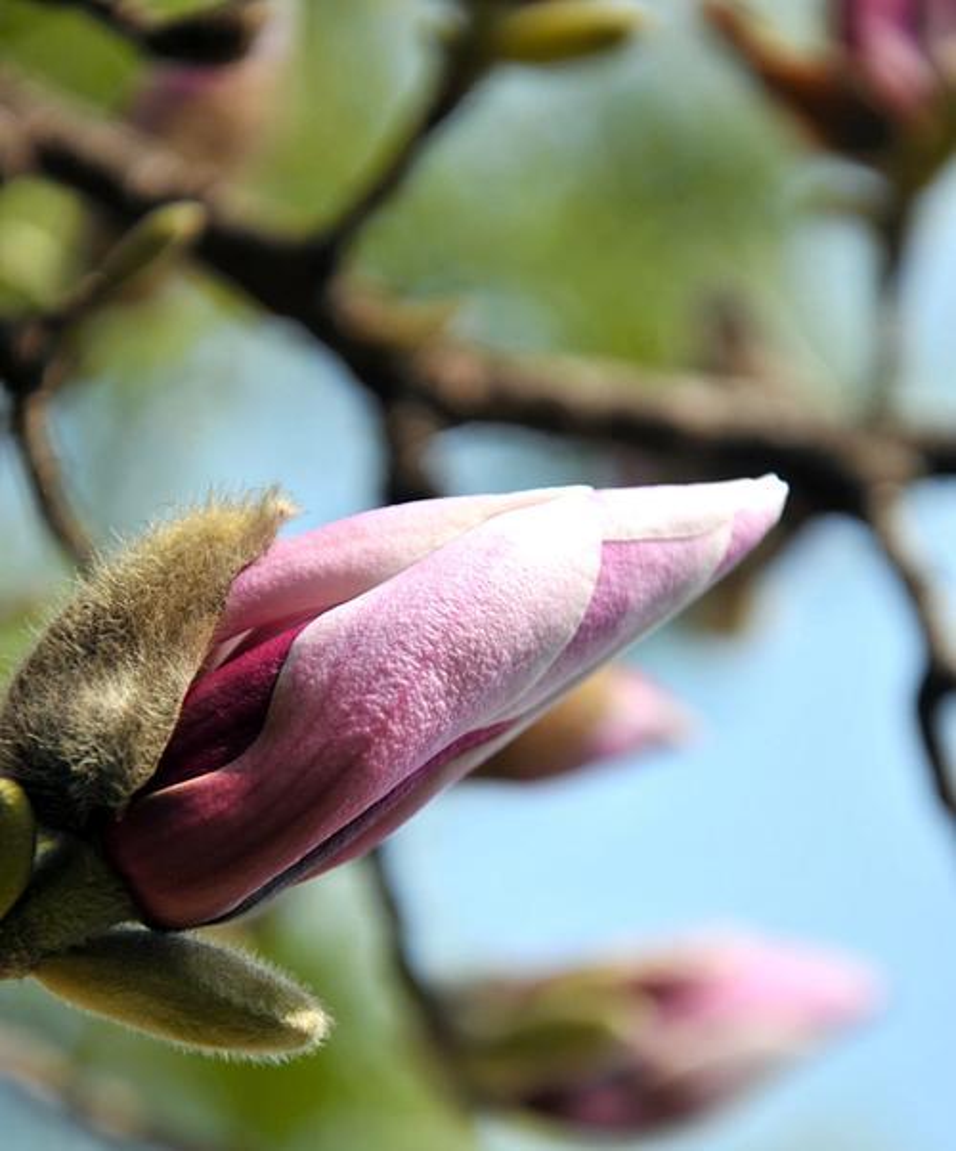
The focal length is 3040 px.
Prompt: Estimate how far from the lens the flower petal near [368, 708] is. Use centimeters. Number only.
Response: 24.1

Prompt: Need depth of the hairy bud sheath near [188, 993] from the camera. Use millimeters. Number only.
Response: 238

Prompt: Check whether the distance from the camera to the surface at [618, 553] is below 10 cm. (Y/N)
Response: N.

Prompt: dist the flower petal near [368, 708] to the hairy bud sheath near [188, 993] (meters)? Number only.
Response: 0.026

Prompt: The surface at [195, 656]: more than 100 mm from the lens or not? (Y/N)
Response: Y.

